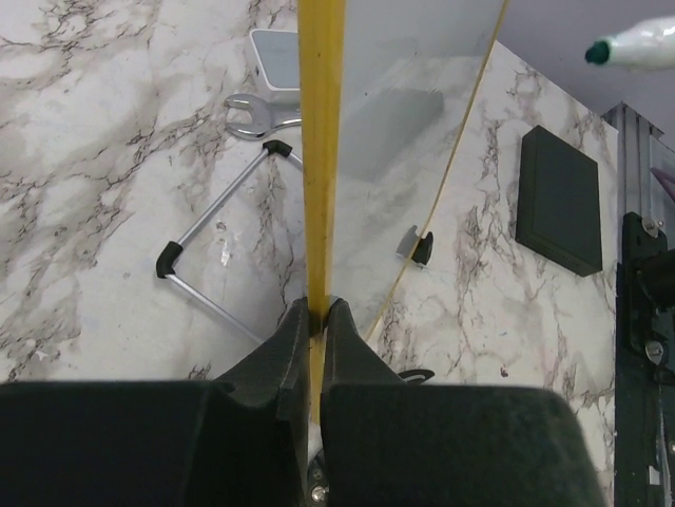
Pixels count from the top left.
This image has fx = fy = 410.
Find the depth of the surface at (161,376). (Unit: centimeters)
26.3
Compute the depth of the surface at (55,158) in camera coordinates. (Unit: centimeters)
28.5
Is the camera more than 70 cm away from the surface at (178,149)? (yes/no)
No.
Quick one: depth of the surface at (546,294)? (Unit: centimeters)
43.3
Which is closer to where the photo was taken from, the surface at (252,172) or the surface at (40,335)?
surface at (40,335)
What's the z-distance of the surface at (47,203) from the camera? (Unit: centimeters)
27.3
Estimate, in the real 3D scene, the distance from the surface at (47,203) to the surface at (546,294). (Unit: centimeters)
44.9
